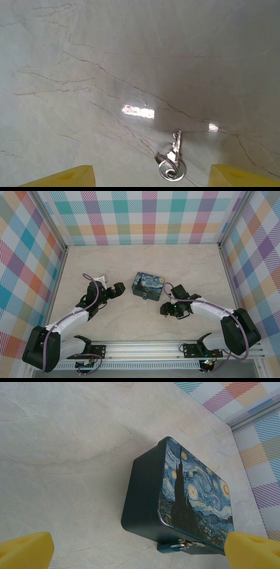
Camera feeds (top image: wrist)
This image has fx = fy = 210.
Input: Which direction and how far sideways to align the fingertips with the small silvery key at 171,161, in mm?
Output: I'd say 11mm right.
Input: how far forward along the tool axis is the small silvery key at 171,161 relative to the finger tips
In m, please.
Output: That'd be 0.02m.
